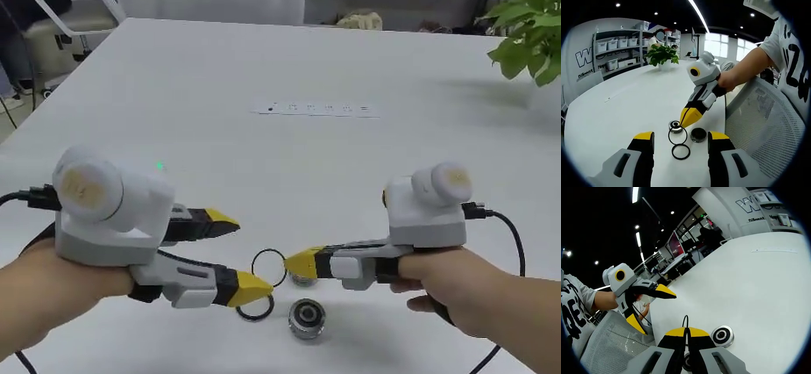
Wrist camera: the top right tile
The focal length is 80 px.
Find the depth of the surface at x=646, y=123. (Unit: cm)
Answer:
23.9 centimetres or so.
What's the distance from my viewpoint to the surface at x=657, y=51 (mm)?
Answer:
I'd estimate 728 millimetres.
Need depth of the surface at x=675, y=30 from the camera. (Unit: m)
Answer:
Maybe 3.330 metres.
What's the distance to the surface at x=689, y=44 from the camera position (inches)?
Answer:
Maybe 177.7 inches.
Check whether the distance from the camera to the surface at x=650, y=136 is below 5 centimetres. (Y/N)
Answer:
N
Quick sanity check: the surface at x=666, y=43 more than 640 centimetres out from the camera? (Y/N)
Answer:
N
